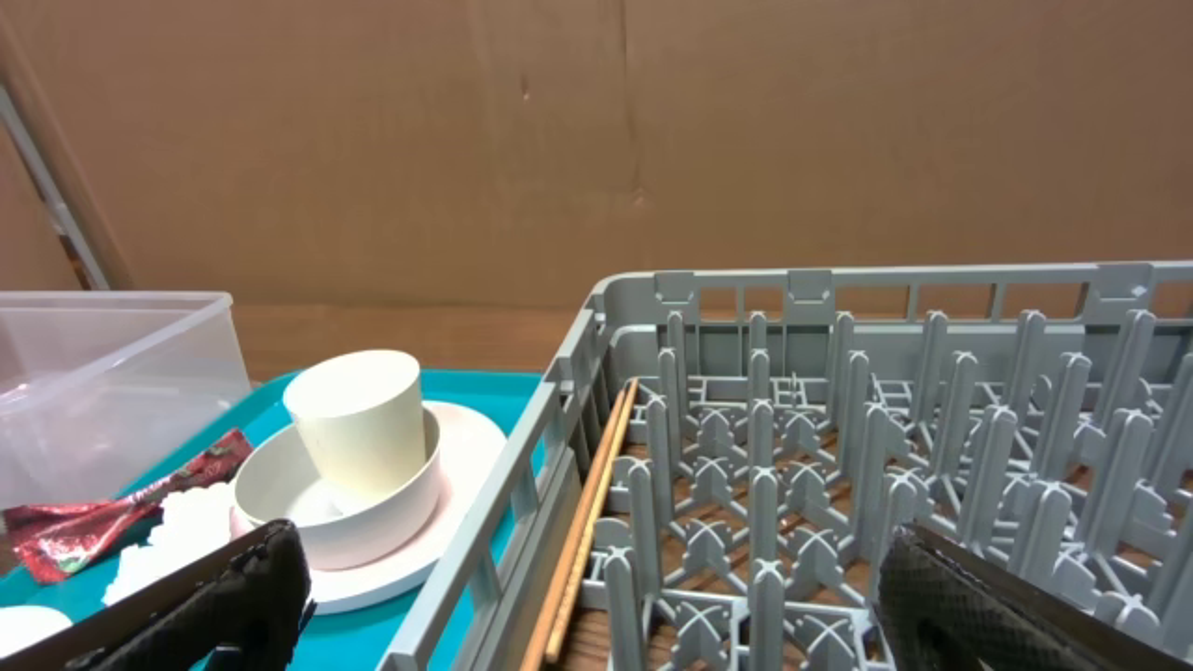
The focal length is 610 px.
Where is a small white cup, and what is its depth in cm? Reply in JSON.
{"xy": [355, 397], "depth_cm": 34.1}
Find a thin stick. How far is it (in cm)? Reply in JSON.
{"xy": [623, 403], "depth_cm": 43.6}
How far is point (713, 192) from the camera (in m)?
0.57
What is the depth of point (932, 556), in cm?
8.2
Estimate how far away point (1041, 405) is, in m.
0.39
